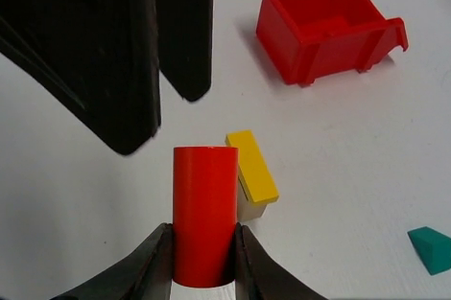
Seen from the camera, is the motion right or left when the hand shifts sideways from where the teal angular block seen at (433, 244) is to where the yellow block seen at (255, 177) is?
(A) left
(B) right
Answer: A
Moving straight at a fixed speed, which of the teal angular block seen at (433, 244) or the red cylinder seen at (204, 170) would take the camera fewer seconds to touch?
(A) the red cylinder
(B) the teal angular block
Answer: A
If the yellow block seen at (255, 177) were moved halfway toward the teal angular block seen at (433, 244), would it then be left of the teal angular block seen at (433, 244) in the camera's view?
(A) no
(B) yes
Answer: B
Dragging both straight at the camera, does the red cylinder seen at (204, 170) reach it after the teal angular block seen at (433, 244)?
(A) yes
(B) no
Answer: B
